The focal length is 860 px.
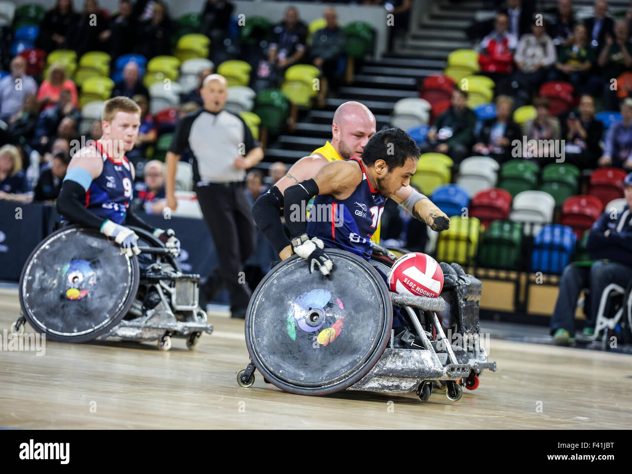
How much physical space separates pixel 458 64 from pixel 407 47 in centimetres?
214

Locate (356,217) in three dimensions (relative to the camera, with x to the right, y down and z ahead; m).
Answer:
(0.20, -0.10, 4.39)

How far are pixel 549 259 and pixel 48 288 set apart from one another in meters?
7.09

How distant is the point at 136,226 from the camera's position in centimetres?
616

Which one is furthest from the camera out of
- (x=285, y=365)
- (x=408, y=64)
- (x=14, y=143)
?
(x=408, y=64)

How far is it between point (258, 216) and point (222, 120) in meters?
3.84

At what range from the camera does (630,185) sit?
874 centimetres

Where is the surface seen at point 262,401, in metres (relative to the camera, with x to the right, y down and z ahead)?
(-0.24, 0.73, 3.81)

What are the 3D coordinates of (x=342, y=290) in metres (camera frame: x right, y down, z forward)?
(0.12, 0.25, 4.00)

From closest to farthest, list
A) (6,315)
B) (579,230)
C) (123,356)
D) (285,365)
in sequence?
1. (285,365)
2. (123,356)
3. (6,315)
4. (579,230)

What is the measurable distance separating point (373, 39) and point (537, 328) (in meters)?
7.18

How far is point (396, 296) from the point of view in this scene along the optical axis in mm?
4058

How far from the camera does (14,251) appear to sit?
10824 mm

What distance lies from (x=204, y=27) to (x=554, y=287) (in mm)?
8817

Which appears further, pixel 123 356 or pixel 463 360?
pixel 123 356

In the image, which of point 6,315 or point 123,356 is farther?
point 6,315

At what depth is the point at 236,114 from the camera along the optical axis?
27.0ft

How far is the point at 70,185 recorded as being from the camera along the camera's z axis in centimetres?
561

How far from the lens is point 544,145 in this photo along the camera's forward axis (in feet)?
39.8

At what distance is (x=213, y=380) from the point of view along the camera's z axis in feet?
14.6

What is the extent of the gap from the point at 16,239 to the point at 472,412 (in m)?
8.22

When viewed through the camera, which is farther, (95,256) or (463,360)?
(95,256)

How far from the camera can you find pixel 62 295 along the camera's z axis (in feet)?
18.2
